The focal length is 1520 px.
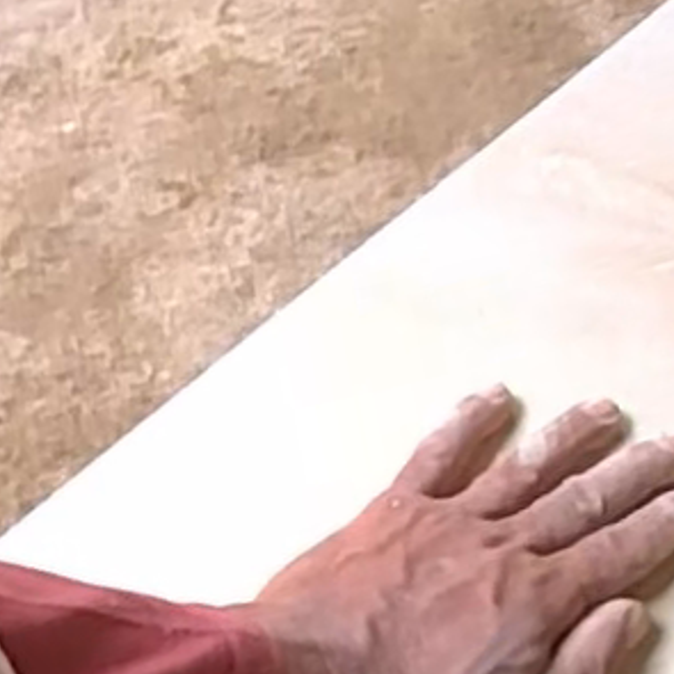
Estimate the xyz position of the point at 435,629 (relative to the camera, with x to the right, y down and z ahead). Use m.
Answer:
(0.033, 0.097, 0.500)

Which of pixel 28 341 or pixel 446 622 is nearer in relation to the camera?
pixel 446 622

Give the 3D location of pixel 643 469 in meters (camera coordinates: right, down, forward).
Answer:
(0.115, 0.050, 0.567)

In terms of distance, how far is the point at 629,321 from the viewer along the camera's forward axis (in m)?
0.62

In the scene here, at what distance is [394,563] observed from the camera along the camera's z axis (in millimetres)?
522

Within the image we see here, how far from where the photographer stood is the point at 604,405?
590 mm

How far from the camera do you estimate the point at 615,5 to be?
856mm

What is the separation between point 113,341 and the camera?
0.71 metres

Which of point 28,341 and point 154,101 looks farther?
point 154,101

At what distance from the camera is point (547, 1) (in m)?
0.85

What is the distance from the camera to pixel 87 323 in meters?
0.71

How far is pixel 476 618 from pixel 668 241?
22.4 centimetres

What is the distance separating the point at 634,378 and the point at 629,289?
46 millimetres

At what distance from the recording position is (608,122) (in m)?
0.69

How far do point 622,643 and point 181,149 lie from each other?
37.1 centimetres

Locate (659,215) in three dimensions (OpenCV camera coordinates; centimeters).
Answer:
(14.0, -5.3, 65.9)

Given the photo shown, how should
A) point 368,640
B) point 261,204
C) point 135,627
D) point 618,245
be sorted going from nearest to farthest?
point 135,627 < point 368,640 < point 618,245 < point 261,204

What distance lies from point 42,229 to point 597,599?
352mm

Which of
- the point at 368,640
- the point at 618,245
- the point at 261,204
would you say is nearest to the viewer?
the point at 368,640

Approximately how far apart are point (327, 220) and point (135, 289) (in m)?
0.10

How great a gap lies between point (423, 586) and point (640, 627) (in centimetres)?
8.6

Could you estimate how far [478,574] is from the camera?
1.684 ft
